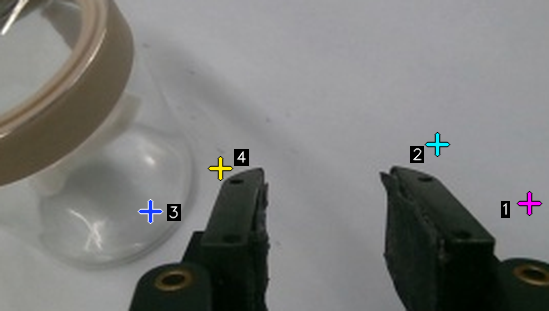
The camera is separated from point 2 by 19.7 cm.
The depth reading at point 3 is 19.8 cm.
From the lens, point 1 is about 17.7 cm away.
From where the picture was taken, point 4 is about 20.4 cm away.
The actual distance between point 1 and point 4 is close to 13.2 cm.
